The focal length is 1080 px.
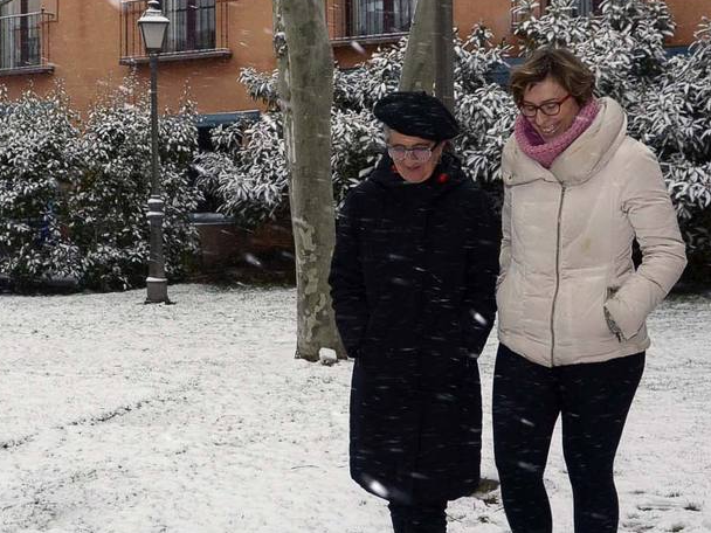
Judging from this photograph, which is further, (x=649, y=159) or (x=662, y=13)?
(x=662, y=13)

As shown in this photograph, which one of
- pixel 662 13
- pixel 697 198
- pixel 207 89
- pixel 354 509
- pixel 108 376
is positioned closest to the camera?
pixel 354 509

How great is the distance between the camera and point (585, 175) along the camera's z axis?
3.07m

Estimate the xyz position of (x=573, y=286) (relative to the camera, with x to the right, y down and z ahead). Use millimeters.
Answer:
(593, 53, 3044)

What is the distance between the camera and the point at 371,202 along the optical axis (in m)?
3.02

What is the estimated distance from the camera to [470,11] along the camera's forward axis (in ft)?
54.5

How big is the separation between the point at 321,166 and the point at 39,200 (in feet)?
27.5

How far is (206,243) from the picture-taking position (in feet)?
56.4

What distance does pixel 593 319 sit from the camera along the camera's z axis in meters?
3.03

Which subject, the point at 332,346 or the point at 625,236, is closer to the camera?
the point at 625,236

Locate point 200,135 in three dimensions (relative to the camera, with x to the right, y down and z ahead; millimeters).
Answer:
(-2694, -2286, 18584)

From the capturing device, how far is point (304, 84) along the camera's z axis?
818 cm

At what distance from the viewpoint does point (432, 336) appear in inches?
117

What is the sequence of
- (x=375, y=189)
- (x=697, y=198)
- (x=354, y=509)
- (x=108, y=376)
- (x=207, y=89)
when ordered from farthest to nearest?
(x=207, y=89), (x=697, y=198), (x=108, y=376), (x=354, y=509), (x=375, y=189)

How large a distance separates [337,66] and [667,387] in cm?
1105

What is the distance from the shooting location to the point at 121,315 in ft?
42.3

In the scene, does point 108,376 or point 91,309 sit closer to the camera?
point 108,376

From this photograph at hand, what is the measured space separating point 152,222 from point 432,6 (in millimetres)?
7125

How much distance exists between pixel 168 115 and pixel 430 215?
14819mm

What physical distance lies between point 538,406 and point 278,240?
13800mm

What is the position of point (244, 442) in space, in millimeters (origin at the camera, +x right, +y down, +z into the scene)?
(-620, 977, 6063)

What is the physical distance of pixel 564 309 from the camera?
9.99 feet

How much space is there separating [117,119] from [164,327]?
218 inches
